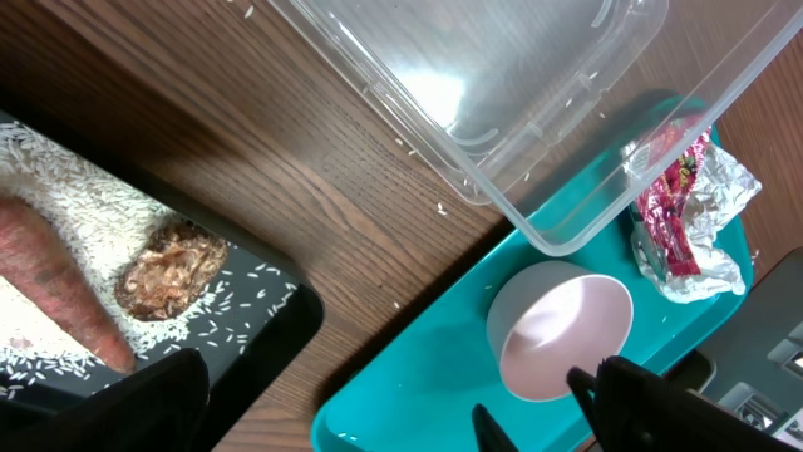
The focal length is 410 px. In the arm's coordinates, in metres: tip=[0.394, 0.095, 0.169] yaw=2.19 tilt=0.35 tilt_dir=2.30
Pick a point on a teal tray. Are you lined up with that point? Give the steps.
Teal tray: at (399, 409)
Where the gripper would land: (303, 171)
Error right in the image ≈ 0.064 m
Error up in the image ≈ -0.221 m
Image right, in the arm's axes = (cos(yaw), sin(yaw)) = (cos(2.19), sin(2.19)) = (-0.580, 0.814)
Image up, in the arm's axes = (-sin(yaw), cos(yaw)) = (-0.814, -0.580)
Move = error right · image right + error up · image up = 0.064 · (-0.580, 0.814) + (-0.221) · (-0.814, -0.580) = (0.143, 0.180) m
Target = tip + move = (0.394, 0.095) + (0.143, 0.180) = (0.537, 0.275) m
Distance to move = √(0.143² + 0.180²) = 0.230 m
Lined up (within 0.02 m)? 0.230 ≥ 0.02, so no
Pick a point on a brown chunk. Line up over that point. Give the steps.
Brown chunk: at (180, 261)
Where the gripper would land: (303, 171)
Error right in the image ≈ -0.072 m
Error up in the image ≈ -0.037 m
Image right, in the arm's axes = (cos(yaw), sin(yaw)) = (cos(2.19), sin(2.19)) = (-0.580, 0.814)
Image up, in the arm's axes = (-sin(yaw), cos(yaw)) = (-0.814, -0.580)
Move = error right · image right + error up · image up = -0.072 · (-0.580, 0.814) + (-0.037) · (-0.814, -0.580) = (0.072, -0.037) m
Target = tip + move = (0.394, 0.095) + (0.072, -0.037) = (0.466, 0.058) m
Distance to move = √(0.072² + (-0.037)²) = 0.081 m
Already lined up (within 0.02 m)? 0.081 ≥ 0.02, so no
